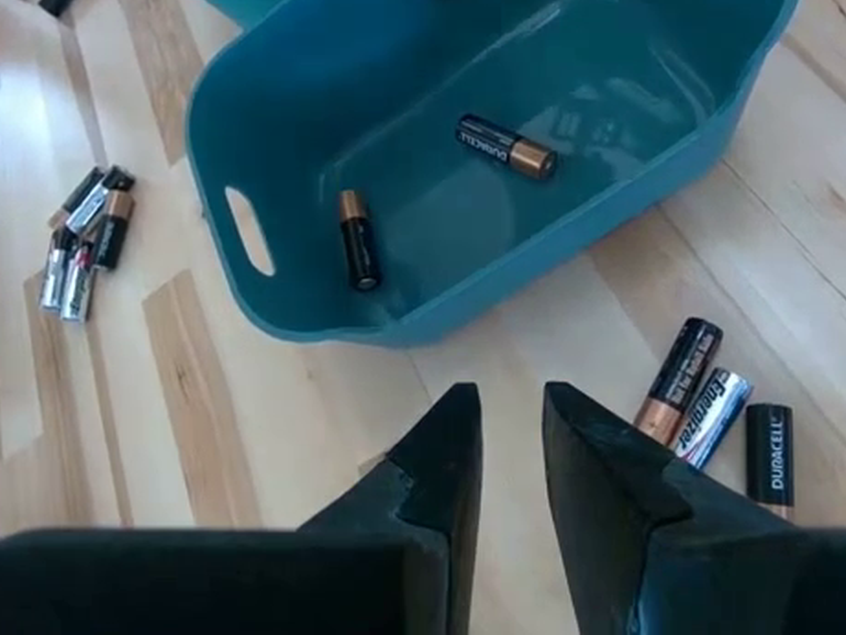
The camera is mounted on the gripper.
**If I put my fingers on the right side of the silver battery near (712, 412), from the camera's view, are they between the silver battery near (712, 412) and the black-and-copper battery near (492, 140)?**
No

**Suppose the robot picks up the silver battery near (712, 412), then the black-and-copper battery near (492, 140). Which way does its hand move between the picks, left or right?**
Left

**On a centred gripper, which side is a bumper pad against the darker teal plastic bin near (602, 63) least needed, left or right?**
Left

